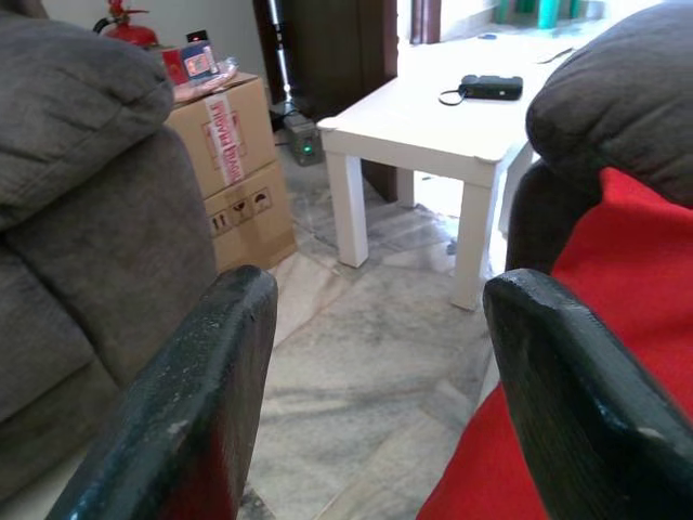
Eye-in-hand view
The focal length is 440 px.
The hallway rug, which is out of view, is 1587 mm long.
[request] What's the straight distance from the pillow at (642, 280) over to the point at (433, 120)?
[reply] Taking depth into account, the pillow at (642, 280) and the point at (433, 120) are 589 mm apart.
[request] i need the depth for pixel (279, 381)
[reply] The distance from the camera to pixel (279, 381) is 818 mm.
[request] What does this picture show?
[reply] A room with a marble-look floor, a white low table, grey upholstered furniture, stacked cardboard boxes and a red cloth, seen between two dark gripper fingers.
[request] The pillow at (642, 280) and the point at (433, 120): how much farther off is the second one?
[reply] Along the depth axis, the point at (433, 120) lies beyond the pillow at (642, 280) by 523 mm.
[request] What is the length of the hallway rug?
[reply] 1587 mm
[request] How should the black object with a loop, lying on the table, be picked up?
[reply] Grip it gently around its body and lift it straight up, taking care that the loop doesn't snag.
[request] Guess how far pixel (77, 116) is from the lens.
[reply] The range from the camera to pixel (77, 116) is 439 mm.
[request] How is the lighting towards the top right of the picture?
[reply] Very bright and overexposed
